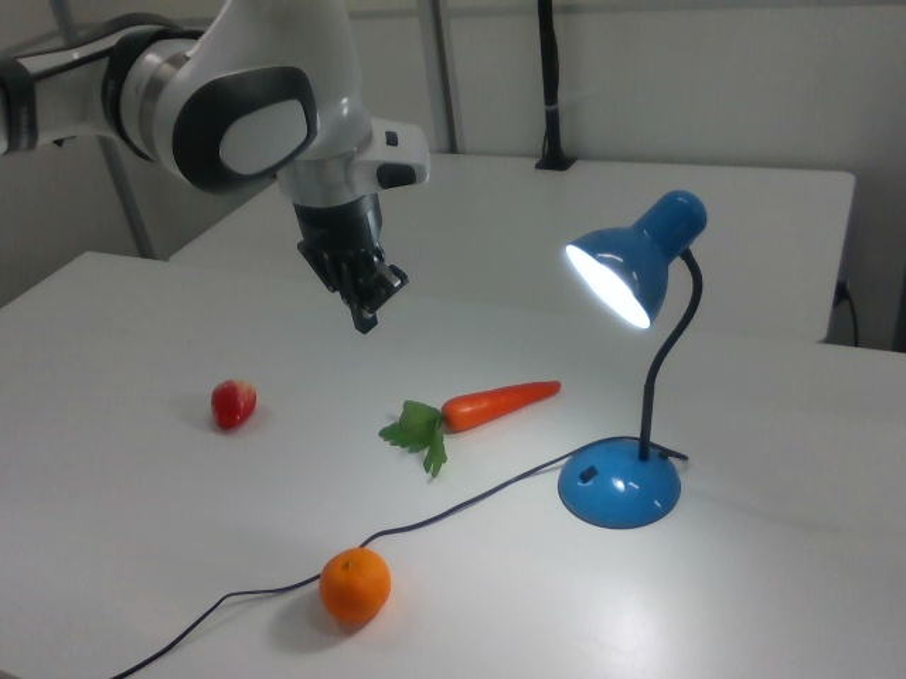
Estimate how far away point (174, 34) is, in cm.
63.8
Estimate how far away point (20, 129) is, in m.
0.606
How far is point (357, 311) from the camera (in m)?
0.842
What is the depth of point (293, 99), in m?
0.611
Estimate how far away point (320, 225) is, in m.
0.737
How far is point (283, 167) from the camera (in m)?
0.697
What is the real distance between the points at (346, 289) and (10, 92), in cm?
32.6
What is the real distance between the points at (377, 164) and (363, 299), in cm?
16.6
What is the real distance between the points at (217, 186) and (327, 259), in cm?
19.1
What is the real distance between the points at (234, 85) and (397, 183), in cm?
17.0
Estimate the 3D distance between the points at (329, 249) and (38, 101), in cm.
25.2
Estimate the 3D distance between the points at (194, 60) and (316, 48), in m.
0.086
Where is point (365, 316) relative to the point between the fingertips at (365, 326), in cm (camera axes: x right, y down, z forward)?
0.3, -0.9, -2.8
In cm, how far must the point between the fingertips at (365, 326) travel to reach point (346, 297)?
4.8
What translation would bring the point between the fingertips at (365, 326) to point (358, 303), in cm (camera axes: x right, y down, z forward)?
-0.2, -2.1, -4.7
